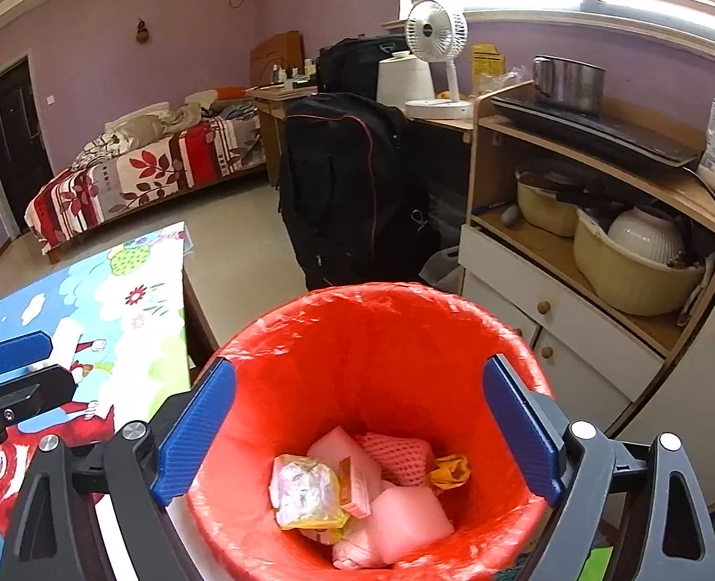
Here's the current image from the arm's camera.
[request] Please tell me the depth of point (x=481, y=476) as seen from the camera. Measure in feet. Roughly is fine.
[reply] Roughly 1 ft
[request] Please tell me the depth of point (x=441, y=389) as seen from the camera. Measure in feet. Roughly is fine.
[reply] Roughly 1 ft
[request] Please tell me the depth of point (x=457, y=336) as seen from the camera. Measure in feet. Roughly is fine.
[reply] Roughly 1 ft
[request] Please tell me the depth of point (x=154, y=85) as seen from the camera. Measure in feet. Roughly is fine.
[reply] Roughly 8 ft
